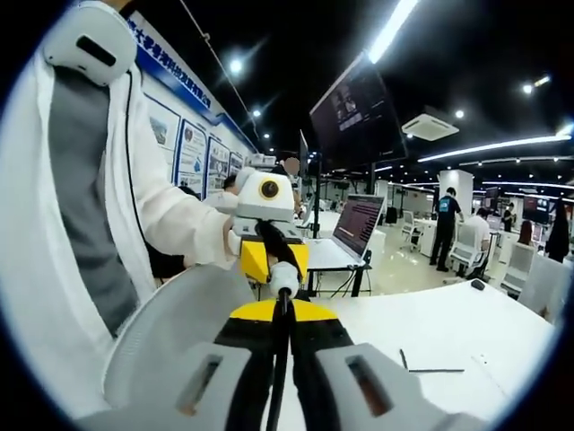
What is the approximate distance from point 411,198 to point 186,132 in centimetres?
597.2

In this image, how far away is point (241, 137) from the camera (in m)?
3.997

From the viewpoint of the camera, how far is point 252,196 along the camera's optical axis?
0.804 ft

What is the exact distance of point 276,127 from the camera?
438.0 centimetres

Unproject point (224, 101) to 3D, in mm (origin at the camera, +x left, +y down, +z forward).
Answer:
(1066, -1991, 2710)

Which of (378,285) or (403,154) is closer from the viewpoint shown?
(403,154)

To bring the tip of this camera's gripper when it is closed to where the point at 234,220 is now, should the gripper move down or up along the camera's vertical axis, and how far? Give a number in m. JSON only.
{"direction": "up", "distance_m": 0.058}

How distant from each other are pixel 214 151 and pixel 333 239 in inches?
104.10

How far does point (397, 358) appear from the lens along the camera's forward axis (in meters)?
0.310

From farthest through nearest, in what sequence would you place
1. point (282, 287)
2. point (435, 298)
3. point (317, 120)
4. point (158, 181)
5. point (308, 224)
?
1. point (308, 224)
2. point (317, 120)
3. point (435, 298)
4. point (158, 181)
5. point (282, 287)

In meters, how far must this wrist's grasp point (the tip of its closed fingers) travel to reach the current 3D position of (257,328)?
0.055

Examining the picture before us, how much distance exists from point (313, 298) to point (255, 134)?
4788 mm

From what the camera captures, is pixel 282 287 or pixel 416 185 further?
pixel 416 185

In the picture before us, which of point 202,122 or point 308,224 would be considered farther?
point 202,122

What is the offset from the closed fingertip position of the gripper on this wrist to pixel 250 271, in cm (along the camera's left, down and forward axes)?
(3.4, -1.5, 3.0)

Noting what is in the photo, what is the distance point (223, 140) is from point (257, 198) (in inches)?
133.40

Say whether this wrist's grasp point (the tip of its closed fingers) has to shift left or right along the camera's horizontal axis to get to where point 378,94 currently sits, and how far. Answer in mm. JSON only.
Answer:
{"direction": "right", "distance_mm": 269}

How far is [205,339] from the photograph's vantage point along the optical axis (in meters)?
0.260

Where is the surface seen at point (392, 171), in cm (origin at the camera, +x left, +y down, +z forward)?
(-319.3, -138.9, 494.5)

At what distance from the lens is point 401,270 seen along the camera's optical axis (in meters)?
2.723

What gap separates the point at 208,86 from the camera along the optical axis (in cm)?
211.6

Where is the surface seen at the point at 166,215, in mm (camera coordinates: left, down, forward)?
(218, -2, 295)

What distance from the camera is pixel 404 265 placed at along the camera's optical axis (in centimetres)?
296.4

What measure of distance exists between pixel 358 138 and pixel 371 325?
0.642 meters

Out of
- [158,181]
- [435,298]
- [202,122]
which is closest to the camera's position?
[158,181]

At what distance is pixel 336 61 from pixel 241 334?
2746mm

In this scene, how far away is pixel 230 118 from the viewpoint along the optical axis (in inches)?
120.37
